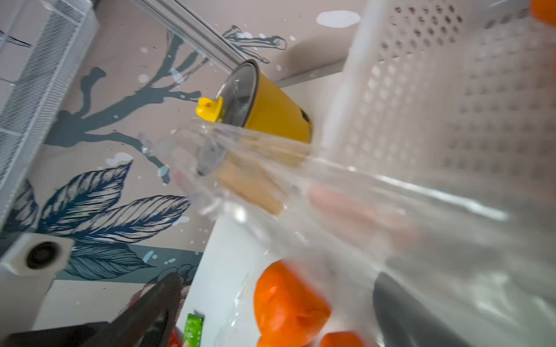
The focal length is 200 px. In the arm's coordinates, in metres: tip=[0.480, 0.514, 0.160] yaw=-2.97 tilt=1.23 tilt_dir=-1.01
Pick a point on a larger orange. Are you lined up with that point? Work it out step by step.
Larger orange: pixel (292, 311)
Spot straight below the gripper: (389, 297)
Gap right in the image: about -0.063 m
Gap up in the image: about -0.010 m
Image right, in the arm's axes = (cos(yaw), sin(yaw)) = (cos(-2.97), sin(-2.97)) = (-0.985, -0.171)
Image up, in the arm's axes = (-sin(yaw), cos(yaw)) = (0.171, -0.985)
Move = gap right * image right + gap up * image up = -0.063 * (-0.985, -0.171) + (-0.010) * (0.171, -0.985) = (0.060, 0.021) m
Goal = tip + move = (0.480, 0.514) + (0.060, 0.021) = (0.540, 0.535) m
Length of the move = sqrt(0.060^2 + 0.021^2) = 0.064 m
Lined up (within 0.02 m)? 0.064 >= 0.02, so no
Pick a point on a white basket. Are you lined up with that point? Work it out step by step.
White basket: pixel (462, 128)
Spot straight below the gripper: (389, 297)
Gap right in the image: about 0.099 m
Gap up in the image: about 0.113 m
Image right, in the arm's axes = (cos(yaw), sin(yaw)) = (cos(-2.97), sin(-2.97)) = (-0.985, -0.171)
Image up, in the arm's axes = (-sin(yaw), cos(yaw)) = (0.171, -0.985)
Move = gap right * image right + gap up * image up = 0.099 * (-0.985, -0.171) + 0.113 * (0.171, -0.985) = (-0.078, -0.128) m
Goal = tip + move = (0.480, 0.514) + (-0.078, -0.128) = (0.402, 0.386) m
Length of the move = sqrt((-0.078)^2 + (-0.128)^2) = 0.150 m
Lined up (within 0.02 m)? 0.150 >= 0.02, so no
